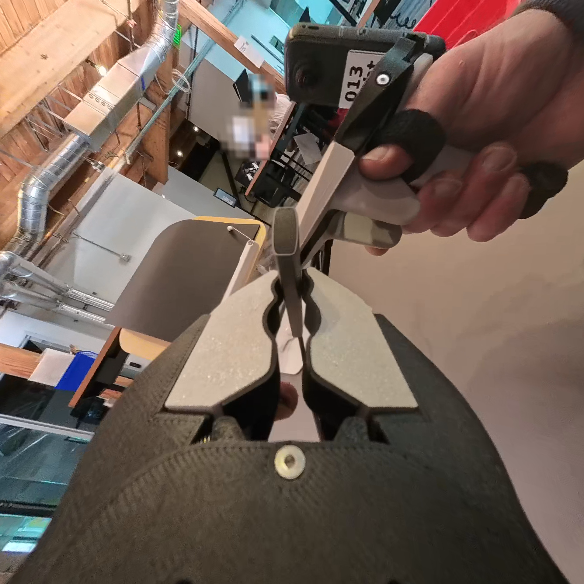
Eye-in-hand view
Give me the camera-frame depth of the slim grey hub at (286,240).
3.4 in
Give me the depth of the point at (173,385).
2.7 in
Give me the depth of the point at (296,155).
171.8 in
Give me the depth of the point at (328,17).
169.4 in
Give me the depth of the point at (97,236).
161.2 in
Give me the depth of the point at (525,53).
4.6 in
